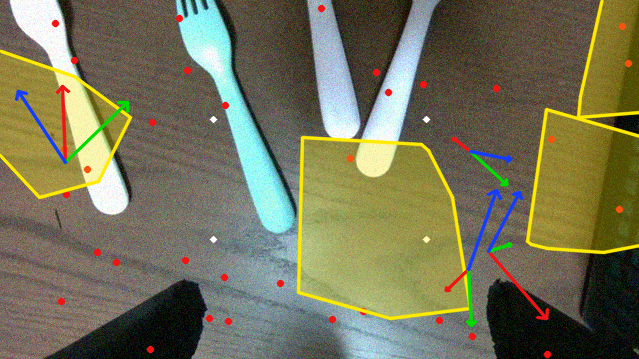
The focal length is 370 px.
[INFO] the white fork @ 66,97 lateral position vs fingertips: 16.6 cm to the left
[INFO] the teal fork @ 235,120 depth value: 22.1 cm
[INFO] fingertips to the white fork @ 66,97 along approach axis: 14.6 cm
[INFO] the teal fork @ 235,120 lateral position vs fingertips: 6.3 cm to the left
